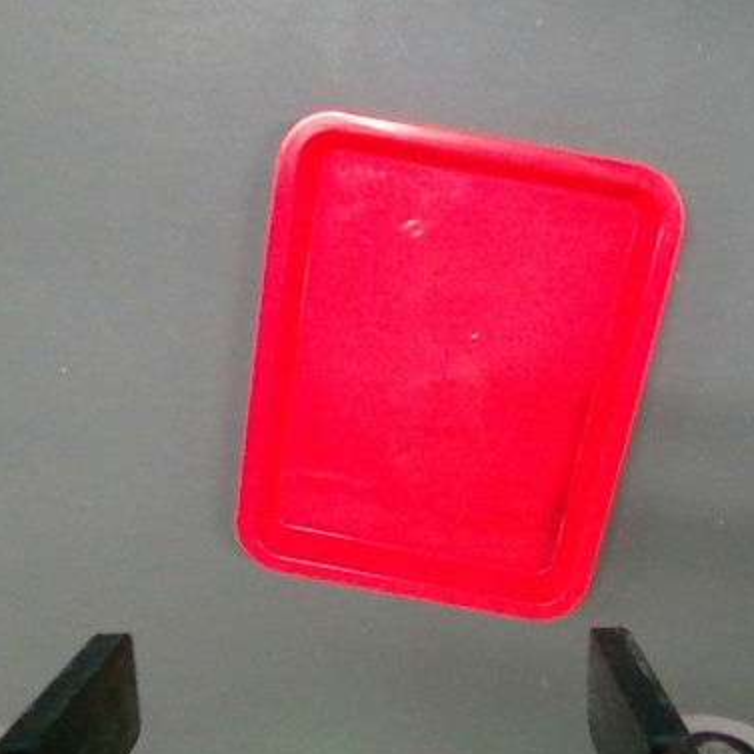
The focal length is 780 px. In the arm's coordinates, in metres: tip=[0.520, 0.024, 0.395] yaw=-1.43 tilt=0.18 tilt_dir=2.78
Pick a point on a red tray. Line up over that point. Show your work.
Red tray: pixel (463, 291)
Where the gripper would land: (447, 338)
Error right in the picture ≈ 0.011 m
Error up in the picture ≈ 0.034 m
Picture right, in the arm's axes = (cos(yaw), sin(yaw)) = (cos(-1.43), sin(-1.43)) = (0.140, -0.990)
Picture up, in the arm's axes = (-sin(yaw), cos(yaw)) = (0.990, 0.140)
Move = error right × picture right + error up × picture up = 0.011 × (0.140, -0.990) + 0.034 × (0.990, 0.140) = (0.035, -0.006) m
Target = tip + move = (0.520, 0.024) + (0.035, -0.006) = (0.555, 0.018) m
Distance to move = √(0.035² + (-0.006)²) = 0.036 m
Lined up to begin with (within 0.02 m)? 0.036 ≥ 0.02, so no
